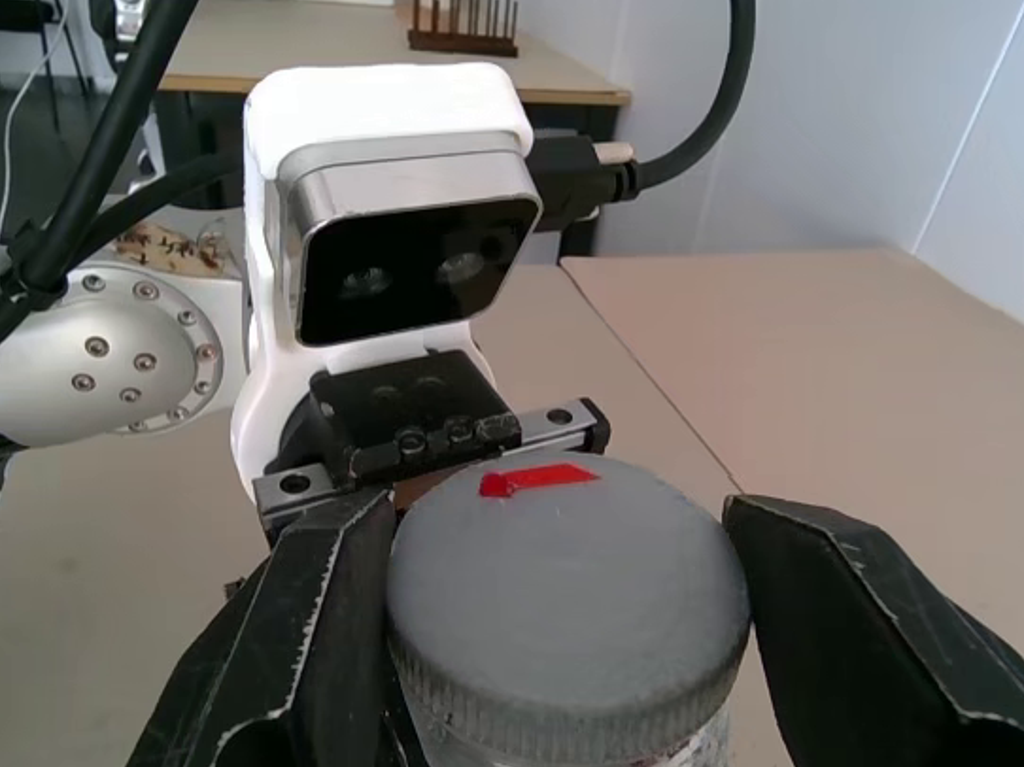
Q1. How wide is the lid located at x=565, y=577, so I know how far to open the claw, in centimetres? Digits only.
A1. 4

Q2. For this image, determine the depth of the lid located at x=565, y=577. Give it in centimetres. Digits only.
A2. 9

